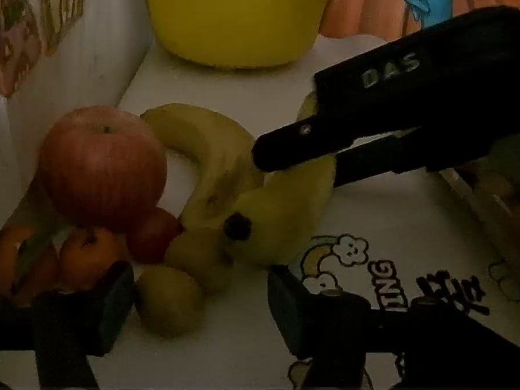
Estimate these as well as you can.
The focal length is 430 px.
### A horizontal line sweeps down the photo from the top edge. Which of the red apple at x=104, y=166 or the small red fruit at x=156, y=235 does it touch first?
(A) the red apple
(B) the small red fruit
(A)

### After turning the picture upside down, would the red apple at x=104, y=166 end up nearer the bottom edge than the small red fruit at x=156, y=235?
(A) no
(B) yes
(B)

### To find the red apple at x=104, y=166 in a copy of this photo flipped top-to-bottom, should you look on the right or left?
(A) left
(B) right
(A)

